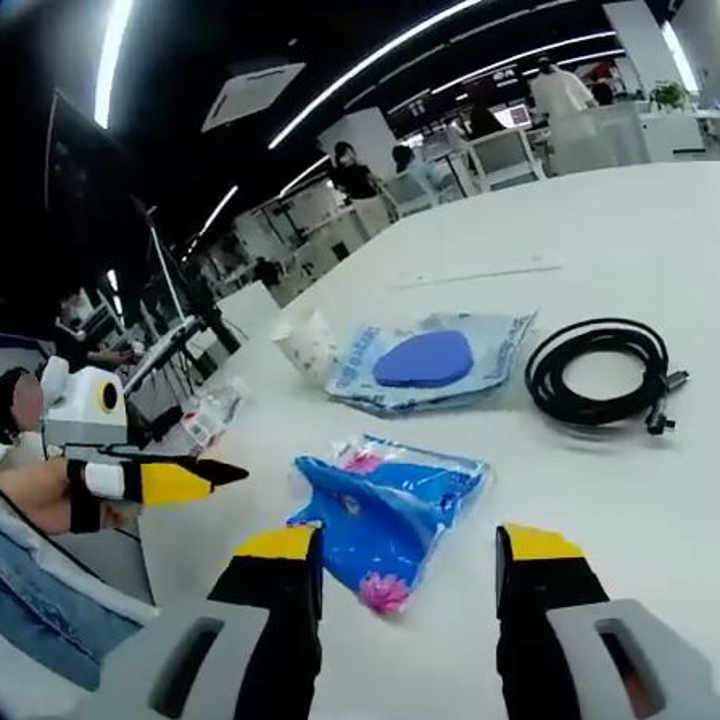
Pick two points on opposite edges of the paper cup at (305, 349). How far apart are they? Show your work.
Physical span ≈ 5.9 cm
Edge pixels: (291, 361), (330, 330)
Apparent span = √((330 − 291)² + (361 − 330)²) = 50 px
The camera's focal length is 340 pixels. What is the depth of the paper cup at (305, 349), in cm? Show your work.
Depth = focal length × physical span / apparent span = 340 × 5.9 / 50 = 40.1 cm
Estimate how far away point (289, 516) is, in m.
0.260
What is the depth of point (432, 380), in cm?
29.9
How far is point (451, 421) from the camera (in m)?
0.265
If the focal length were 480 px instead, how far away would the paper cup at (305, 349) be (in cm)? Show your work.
Depth = focal length × physical span / apparent span = 480 × 5.9 / 50 = 56.6 cm
